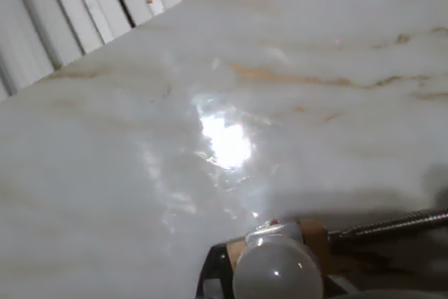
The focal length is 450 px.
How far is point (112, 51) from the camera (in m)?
0.371
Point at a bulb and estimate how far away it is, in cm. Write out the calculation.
Pixel: (276, 274)
Edge pixels: (233, 289), (311, 253)
Span in the image = sqrt((311 - 233)**2 + (289 - 253)**2) = 86 px
Real span ~ 4.4 cm
Depth = focal length * real span / span in the image = 450 * 4.4 / 86 = 23.0 cm
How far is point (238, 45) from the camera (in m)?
0.358
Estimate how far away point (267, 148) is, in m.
0.354
